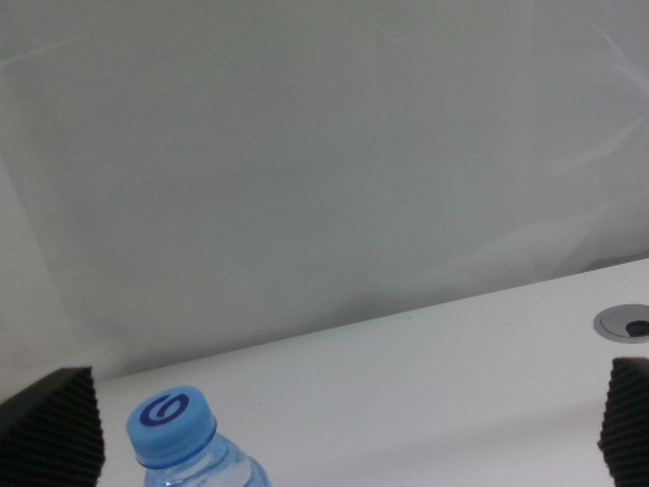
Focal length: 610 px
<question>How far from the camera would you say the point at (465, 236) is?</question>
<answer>approx. 58.6 cm</answer>
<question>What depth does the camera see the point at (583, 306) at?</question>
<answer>approx. 52.4 cm</answer>
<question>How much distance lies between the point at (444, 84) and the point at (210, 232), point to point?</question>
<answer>approx. 24.8 cm</answer>
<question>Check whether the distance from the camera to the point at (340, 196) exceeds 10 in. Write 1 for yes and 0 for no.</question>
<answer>1</answer>
